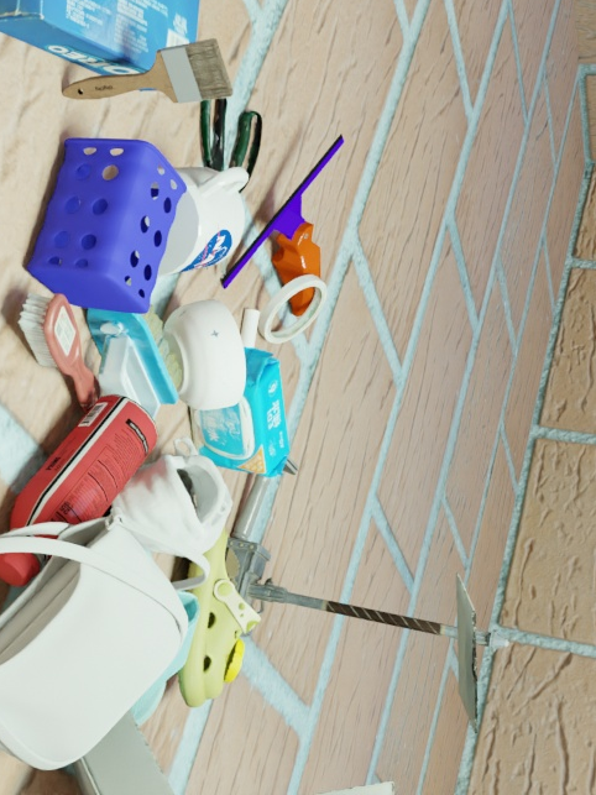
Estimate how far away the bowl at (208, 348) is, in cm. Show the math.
Edge pixels: (201, 300), (201, 411)
Physical size ~ 10.4 cm
Apparent size = 411 - 300 = 111 px
Focal length ~ 1130 px
Depth = focal length * physical size / apparent size = 1130 * 10.4 / 111 = 105.9 cm
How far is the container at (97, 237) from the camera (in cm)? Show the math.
Edge pixels: (133, 139), (81, 307)
Physical size ~ 13.9 cm
Apparent size = sqrt((133 - 81)**2 + (307 - 139)**2) = 176 px
Depth = focal length * physical size / apparent size = 1130 * 13.9 / 176 = 89.2 cm
